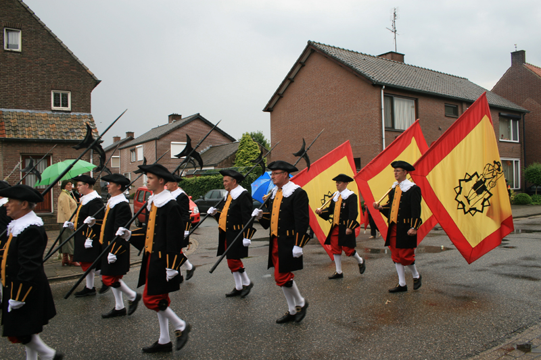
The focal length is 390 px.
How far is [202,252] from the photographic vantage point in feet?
33.4

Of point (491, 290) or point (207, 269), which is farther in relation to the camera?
point (207, 269)

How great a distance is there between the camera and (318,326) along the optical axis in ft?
14.7

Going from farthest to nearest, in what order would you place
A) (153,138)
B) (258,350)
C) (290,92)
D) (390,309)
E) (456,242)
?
1. (153,138)
2. (290,92)
3. (456,242)
4. (390,309)
5. (258,350)

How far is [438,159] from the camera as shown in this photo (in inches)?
255

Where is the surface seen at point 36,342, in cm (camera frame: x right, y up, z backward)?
(-202, -141, -341)

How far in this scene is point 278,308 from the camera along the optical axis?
17.0 feet

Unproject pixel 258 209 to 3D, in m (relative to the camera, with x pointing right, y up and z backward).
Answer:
(-0.16, -0.39, -5.31)

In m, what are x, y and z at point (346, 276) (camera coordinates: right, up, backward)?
(1.32, -1.67, -6.80)

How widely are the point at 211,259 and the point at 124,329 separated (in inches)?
178

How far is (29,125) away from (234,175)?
38.8 ft

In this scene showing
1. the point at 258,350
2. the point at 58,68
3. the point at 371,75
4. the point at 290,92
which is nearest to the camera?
the point at 258,350

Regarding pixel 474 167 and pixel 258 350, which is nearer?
pixel 258 350

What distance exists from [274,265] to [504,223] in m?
3.94

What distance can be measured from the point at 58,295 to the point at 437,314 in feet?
18.0

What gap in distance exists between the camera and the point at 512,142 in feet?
87.2

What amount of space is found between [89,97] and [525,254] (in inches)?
607

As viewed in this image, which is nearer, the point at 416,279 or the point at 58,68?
the point at 416,279

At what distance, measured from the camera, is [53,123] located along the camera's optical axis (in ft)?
47.5

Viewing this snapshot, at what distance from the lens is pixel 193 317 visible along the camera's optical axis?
16.1ft

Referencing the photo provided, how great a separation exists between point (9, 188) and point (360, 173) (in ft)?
20.9

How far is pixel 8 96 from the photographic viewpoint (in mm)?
14227

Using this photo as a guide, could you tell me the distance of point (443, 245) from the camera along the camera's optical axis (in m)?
9.83
